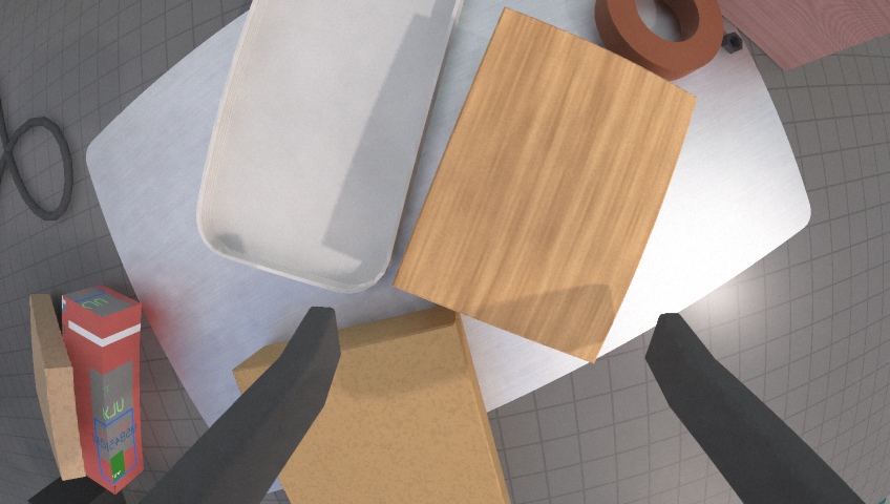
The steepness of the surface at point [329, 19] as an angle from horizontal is 0 deg.
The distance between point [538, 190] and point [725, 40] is 14 cm.
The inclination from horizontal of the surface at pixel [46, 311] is 90 deg.
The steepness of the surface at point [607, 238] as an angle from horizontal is 0 deg.
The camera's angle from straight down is 7 deg.
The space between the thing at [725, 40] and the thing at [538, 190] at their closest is 6 cm.
